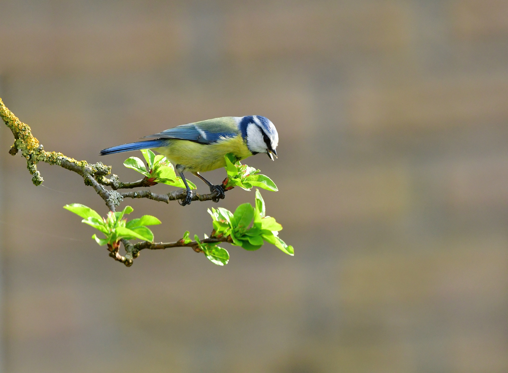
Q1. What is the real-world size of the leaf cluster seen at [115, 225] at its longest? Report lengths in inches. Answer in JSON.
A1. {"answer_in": 2.3}

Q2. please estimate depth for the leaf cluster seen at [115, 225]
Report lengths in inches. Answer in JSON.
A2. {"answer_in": 18.4}

